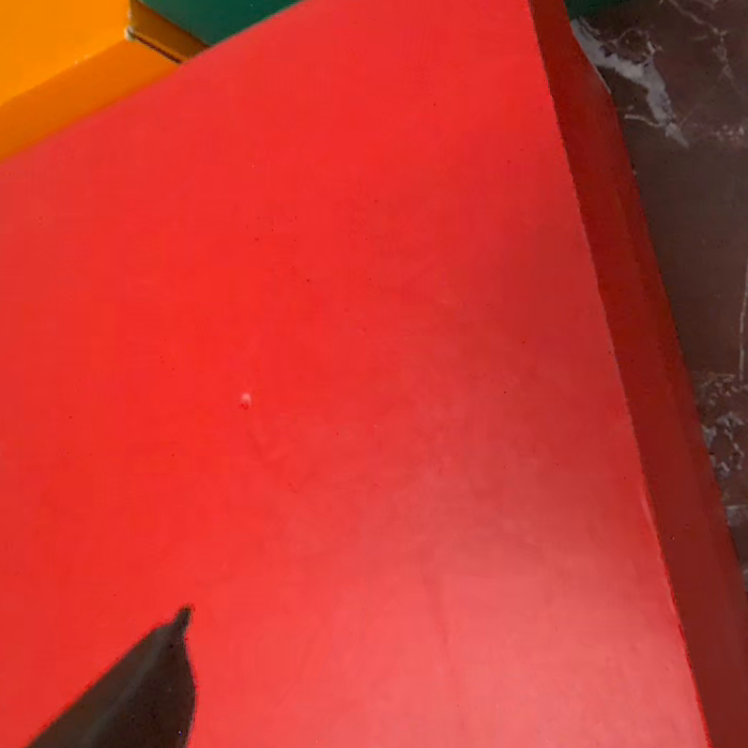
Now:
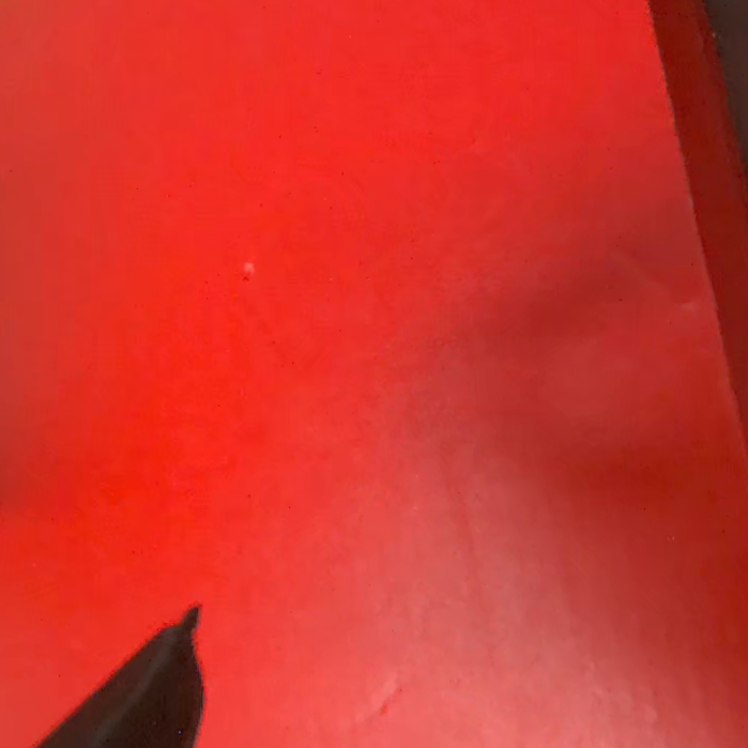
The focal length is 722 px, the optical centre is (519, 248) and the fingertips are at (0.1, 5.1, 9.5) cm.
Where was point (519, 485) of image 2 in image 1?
[485, 579]
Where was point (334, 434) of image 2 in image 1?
[325, 542]
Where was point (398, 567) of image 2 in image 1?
[382, 656]
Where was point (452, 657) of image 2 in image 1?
[430, 732]
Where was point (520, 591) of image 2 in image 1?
[487, 670]
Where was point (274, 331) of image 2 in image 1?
[270, 452]
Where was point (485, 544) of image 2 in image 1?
[457, 631]
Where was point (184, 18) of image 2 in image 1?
[188, 184]
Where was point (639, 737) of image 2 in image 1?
out of view
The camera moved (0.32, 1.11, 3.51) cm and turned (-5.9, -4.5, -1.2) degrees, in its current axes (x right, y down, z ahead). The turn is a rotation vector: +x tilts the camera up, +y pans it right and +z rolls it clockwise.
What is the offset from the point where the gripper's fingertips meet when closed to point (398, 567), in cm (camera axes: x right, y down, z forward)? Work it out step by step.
Same point in image 1: (382, 656)
Lens distortion: small
Corrected for the turn = (382, 656) rotated by (5.9, 4.5, 1.2) degrees = (438, 557)
Parallax in x = 438 - 398 = 40 px
Pixels from centre = 438 - 519 = -81 px
Depth = (focal length · move right - pixels from centre · move ahead) / parallax = (722 · 0.32 - (-81) · 3.51) / 40 = (231.04 - (-284.31)) / 40 = 515.35 / 40 = 12.9 cm
Right of the camera ≈ -2.2 cm
Down from the camera ≈ 5.3 cm
Offset = (right, down, depth) - fingertips = (-2.2, 5.3, 12.9) - (0.1, 5.1, 9.5) = (-2.3, 0.2, 3.4) cm
Is that point where the fingertips would close? no
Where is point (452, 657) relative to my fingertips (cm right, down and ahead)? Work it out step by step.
Same point in image 1: (430, 732)
Lens distortion: small, but non-square pixels can throw off triangulation
Estimated depth ≈ 13.2 cm
Right of the camera ≈ -1.2 cm
Down from the camera ≈ 7.0 cm
Offset = (right, down, depth) - fingertips = (-1.2, 7.0, 13.2) - (0.1, 5.1, 9.5) = (-1.3, 1.9, 3.7) cm
Is that point where the fingertips would close? no
